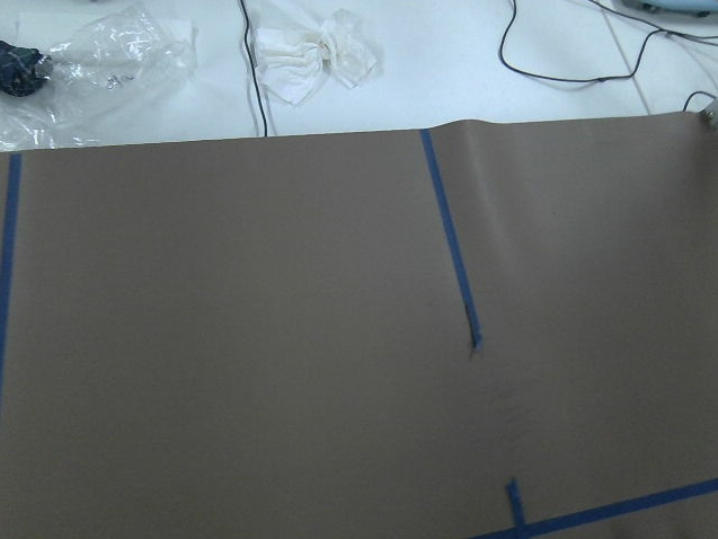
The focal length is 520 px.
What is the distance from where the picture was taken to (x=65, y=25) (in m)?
0.660

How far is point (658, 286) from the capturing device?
1.781 feet

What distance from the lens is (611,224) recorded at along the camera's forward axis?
0.563 metres

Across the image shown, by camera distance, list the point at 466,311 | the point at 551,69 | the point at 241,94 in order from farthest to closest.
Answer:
the point at 551,69, the point at 241,94, the point at 466,311

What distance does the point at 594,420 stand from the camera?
1.564ft

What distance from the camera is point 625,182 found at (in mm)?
588

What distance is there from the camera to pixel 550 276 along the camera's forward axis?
0.526 m

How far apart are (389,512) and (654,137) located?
0.521 m

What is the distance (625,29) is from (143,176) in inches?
30.89

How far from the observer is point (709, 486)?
0.471 meters

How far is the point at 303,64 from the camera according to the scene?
2.304 feet

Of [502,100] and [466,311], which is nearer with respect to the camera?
[466,311]

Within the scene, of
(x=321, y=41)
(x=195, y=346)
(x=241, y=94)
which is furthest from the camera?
(x=321, y=41)

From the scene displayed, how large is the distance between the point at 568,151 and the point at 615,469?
13.24 inches

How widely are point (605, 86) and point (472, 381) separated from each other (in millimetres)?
565

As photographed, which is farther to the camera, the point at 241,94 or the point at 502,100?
the point at 502,100

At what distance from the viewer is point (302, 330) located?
463 mm

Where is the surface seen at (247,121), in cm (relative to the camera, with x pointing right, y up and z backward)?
(-14.0, 18.6, -66.0)

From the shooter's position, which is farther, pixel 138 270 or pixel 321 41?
pixel 321 41

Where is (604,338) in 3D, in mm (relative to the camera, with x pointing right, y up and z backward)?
(239, -68, -510)

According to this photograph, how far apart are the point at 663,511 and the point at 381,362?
0.279 metres

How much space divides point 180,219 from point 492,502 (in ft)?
1.210

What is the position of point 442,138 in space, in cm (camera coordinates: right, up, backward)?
(9.0, 14.2, -56.8)
